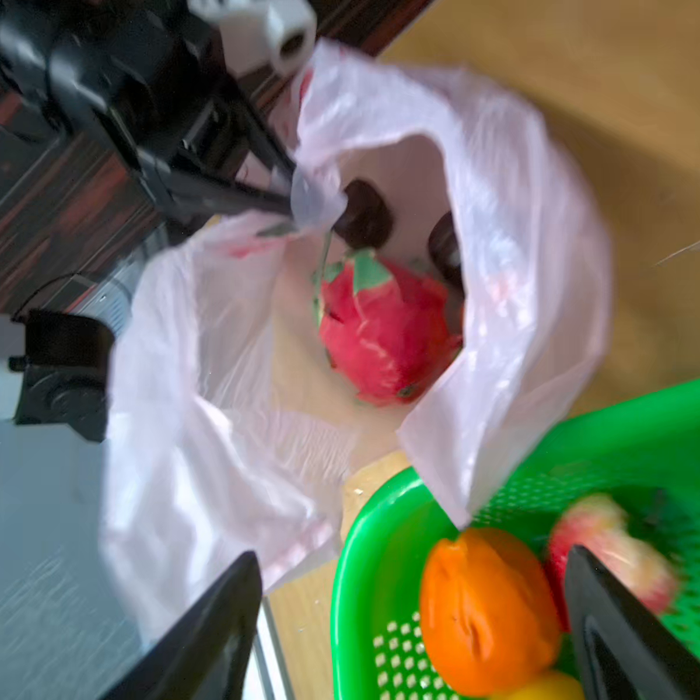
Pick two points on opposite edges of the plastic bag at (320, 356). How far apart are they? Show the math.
Actual size ≈ 16.6 cm
Opposite edges: (178, 247), (494, 491)
Size in the image = √((494 - 178)² + (491 - 247)²) = 399 px
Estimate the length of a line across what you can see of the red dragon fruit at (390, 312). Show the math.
Actual size ≈ 8.2 cm
Opposite edges: (354, 385), (410, 272)
Size in the image = √((410 - 354)² + (385 - 272)²) = 126 px
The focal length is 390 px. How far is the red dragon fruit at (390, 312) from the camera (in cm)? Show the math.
Depth = focal length · actual size / size in the image = 390 · 8.2 / 126 = 25.4 cm
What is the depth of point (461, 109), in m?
0.162
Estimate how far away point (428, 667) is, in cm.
20.8
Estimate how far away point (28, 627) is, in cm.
41.5
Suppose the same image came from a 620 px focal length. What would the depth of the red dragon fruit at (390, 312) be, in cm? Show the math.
Depth = focal length · actual size / size in the image = 620 · 8.2 / 126 = 40.3 cm
